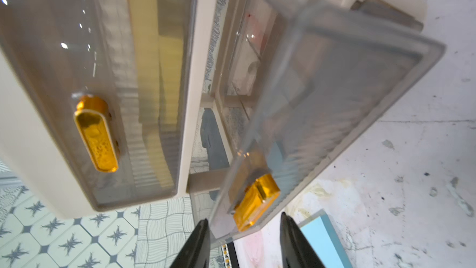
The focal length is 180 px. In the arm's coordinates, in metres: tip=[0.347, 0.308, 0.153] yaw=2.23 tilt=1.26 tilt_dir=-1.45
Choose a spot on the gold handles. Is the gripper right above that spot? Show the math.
Gold handles: pixel (97, 134)
Where the gripper would land: (406, 198)
Offset right in the image: about -0.040 m
Offset up in the image: about 0.045 m
Image right, in the arm's axes = (cos(yaw), sin(yaw)) = (cos(2.23), sin(2.23)) = (-0.612, 0.790)
Image up, in the arm's axes = (-sin(yaw), cos(yaw)) = (-0.790, -0.612)
Move = offset right * image right + offset up * image up = -0.040 * (-0.612, 0.790) + 0.045 * (-0.790, -0.612) = (-0.011, -0.059) m
New position = tip + move = (0.347, 0.308) + (-0.011, -0.059) = (0.336, 0.249) m
Length of the move = sqrt((-0.011)^2 + (-0.059)^2) = 0.060 m
Lined up (within 0.02 m)? 0.060 >= 0.02, so no
